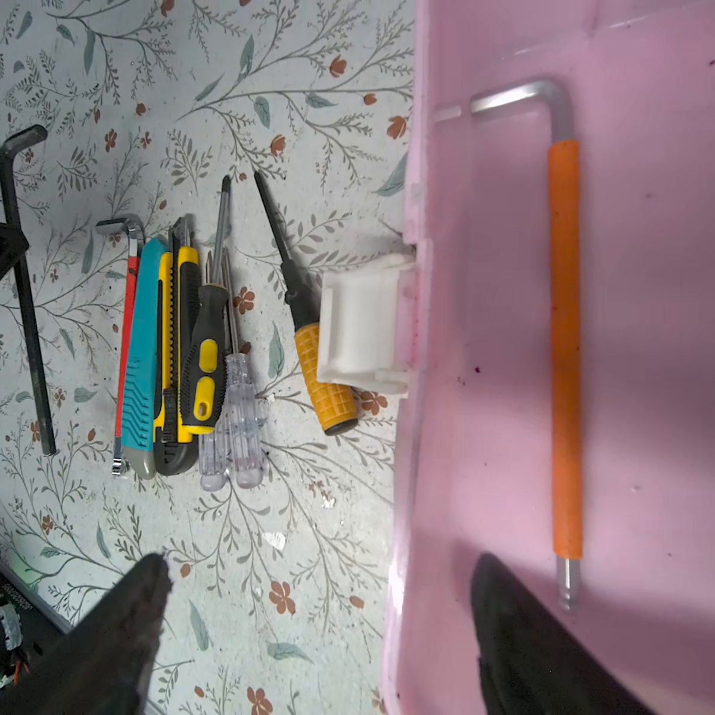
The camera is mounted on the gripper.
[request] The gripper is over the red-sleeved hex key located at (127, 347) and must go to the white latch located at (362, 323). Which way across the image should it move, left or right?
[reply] Right
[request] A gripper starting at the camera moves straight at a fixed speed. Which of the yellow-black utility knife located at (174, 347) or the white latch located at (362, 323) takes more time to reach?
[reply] The yellow-black utility knife
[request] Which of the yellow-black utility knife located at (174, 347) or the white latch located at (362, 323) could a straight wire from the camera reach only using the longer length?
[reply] The yellow-black utility knife
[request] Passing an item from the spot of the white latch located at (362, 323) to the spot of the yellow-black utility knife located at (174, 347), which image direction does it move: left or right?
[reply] Left
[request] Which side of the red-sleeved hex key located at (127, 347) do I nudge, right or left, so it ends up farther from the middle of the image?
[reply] Right
